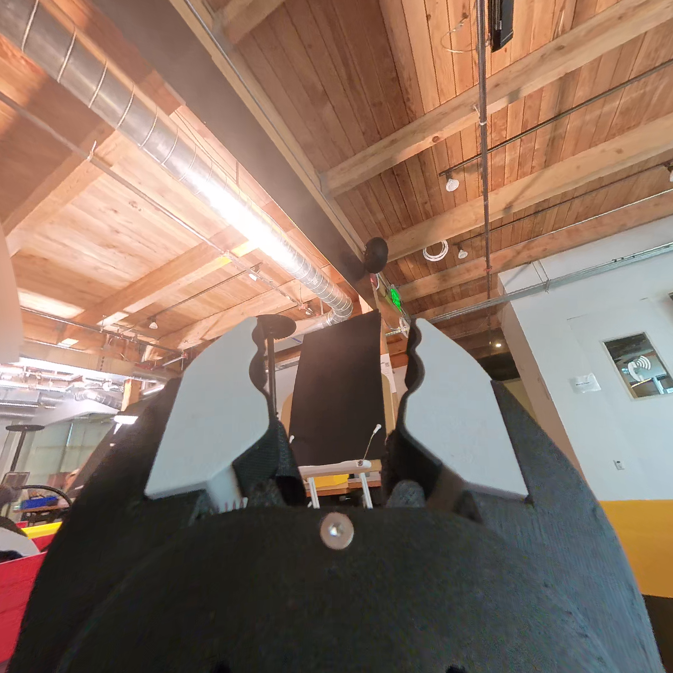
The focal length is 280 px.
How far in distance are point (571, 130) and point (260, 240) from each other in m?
3.090

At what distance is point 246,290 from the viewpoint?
14.298 ft

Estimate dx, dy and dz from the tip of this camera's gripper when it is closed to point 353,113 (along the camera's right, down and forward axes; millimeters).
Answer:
(136, -1817, 2166)

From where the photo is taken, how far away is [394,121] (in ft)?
7.903

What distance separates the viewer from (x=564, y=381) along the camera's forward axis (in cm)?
393.5

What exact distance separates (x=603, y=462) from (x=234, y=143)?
5107mm

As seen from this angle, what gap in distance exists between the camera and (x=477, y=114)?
216.1 cm

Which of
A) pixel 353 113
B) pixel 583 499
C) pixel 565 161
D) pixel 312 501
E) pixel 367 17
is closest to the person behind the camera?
pixel 583 499

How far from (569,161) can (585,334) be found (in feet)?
7.729

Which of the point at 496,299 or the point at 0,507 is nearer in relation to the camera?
the point at 0,507

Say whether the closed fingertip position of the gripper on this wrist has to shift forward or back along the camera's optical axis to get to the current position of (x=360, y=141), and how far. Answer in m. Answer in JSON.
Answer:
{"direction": "forward", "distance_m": 2.374}

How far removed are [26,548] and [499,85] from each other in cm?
325.7

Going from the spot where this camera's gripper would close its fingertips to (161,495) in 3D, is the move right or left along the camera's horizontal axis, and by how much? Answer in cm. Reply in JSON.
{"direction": "left", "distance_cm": 3.6}

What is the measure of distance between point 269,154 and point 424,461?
2.295 metres

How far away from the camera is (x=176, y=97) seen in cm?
175.8

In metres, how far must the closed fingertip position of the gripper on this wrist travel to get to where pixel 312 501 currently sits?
0.686

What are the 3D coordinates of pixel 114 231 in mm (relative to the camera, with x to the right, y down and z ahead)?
(-2414, -1143, 3074)

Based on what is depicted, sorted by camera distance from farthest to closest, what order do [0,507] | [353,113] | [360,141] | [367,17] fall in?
[360,141] → [353,113] → [367,17] → [0,507]

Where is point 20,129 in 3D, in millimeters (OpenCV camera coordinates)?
(-2383, -1562, 2131)

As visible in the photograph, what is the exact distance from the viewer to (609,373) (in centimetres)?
373.0

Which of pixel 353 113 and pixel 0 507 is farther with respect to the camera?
pixel 353 113

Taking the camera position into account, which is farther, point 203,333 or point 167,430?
point 203,333

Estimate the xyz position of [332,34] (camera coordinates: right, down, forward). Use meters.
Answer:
(-0.027, -1.995, 1.866)

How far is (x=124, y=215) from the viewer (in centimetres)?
291.1

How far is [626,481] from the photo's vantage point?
3357 mm

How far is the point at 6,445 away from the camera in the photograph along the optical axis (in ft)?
14.213

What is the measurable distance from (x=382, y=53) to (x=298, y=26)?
1.964 ft
